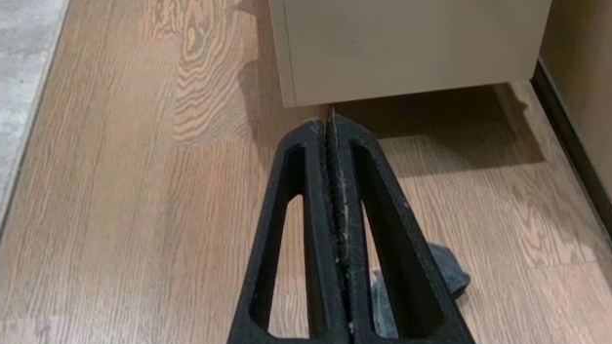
<question>Depth to point 519,258, please. In millimeters, please.</question>
<answer>889 mm.</answer>
<question>Depth to point 174,28, please. In millimeters, please.</question>
<answer>1291 mm.</answer>
<question>Depth to point 85,219, please. In millimeters, please.</question>
<answer>975 mm.</answer>
<question>Depth to point 137,82, please. In millimeters, please.</question>
<answer>1188 mm.</answer>
<question>Depth to point 201,188, please. In millimeters, please.</question>
<answer>1002 mm.</answer>
<question>Depth to point 146,213, please. In millimeters, please.</question>
<answer>976 mm.</answer>
<question>Estimate the true distance between point 85,219 and point 146,213. In millimeters, please.</question>
<answer>99 mm.</answer>
<question>Any idea how far point 201,188 is from point 519,258? In millimeters, please.</question>
<answer>488 mm.</answer>
